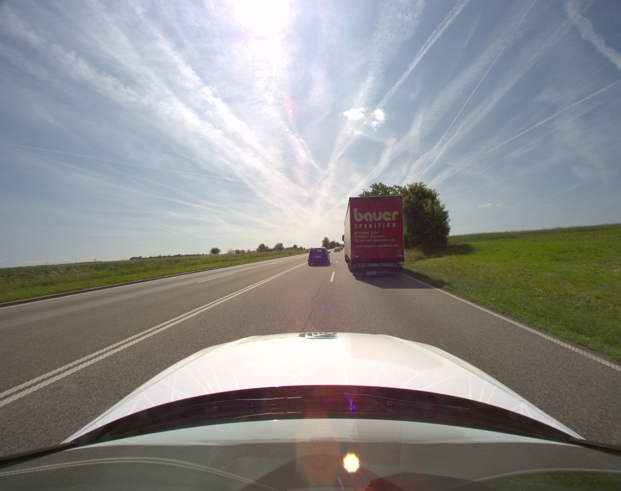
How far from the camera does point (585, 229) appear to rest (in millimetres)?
31490

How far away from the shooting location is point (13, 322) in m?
5.44

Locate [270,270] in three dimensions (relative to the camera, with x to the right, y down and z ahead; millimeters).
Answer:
(-3147, 1845, 16326)

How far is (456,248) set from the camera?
1868cm

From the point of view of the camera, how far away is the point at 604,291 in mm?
6169

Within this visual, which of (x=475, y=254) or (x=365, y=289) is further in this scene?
(x=475, y=254)

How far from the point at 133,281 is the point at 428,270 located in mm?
15416

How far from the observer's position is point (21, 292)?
8567 mm

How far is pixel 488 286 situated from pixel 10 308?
14.9 m

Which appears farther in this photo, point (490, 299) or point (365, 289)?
point (365, 289)

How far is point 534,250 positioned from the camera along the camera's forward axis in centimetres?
1409

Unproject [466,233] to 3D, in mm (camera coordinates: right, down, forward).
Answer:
(28630, -1991, 43748)

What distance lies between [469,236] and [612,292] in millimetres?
38255

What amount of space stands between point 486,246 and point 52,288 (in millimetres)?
24950

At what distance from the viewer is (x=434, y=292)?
7.31m

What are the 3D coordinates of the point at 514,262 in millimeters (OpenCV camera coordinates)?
(10205, 914, 11891)

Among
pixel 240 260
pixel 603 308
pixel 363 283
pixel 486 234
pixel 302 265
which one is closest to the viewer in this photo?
pixel 603 308

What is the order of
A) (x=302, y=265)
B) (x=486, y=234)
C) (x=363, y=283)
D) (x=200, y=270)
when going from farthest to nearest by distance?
1. (x=486, y=234)
2. (x=302, y=265)
3. (x=200, y=270)
4. (x=363, y=283)

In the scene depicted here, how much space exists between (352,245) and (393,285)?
2.82m

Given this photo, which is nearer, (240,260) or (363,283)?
(363,283)

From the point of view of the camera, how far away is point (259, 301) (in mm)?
6647

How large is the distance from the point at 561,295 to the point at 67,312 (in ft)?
43.8

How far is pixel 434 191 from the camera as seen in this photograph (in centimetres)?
2262
